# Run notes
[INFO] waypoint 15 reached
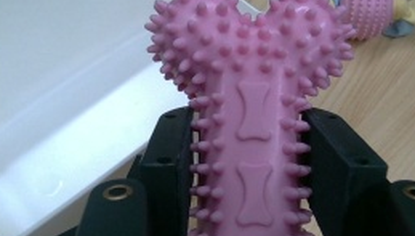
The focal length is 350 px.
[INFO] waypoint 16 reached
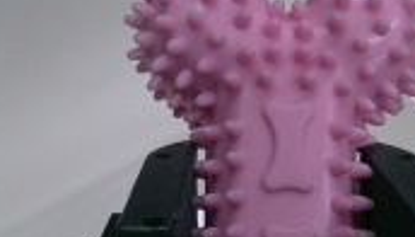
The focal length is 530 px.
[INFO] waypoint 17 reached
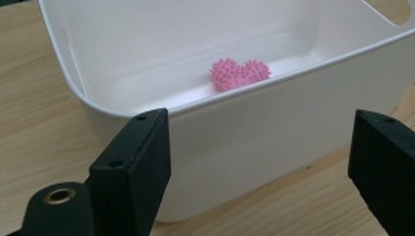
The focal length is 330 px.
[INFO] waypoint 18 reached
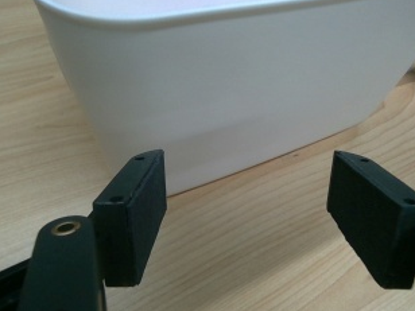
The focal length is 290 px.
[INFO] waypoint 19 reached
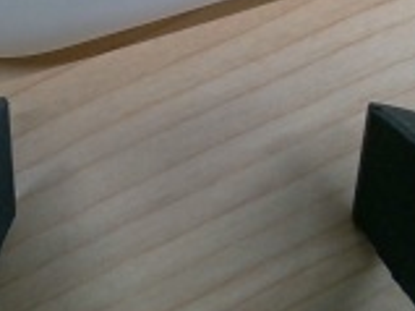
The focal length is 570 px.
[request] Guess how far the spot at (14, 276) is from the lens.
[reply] 3.9 inches
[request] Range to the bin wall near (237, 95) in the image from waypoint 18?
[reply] 5.7 inches
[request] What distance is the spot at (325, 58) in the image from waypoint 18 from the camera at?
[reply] 6.0 inches
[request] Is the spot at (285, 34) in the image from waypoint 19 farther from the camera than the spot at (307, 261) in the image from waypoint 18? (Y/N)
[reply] N
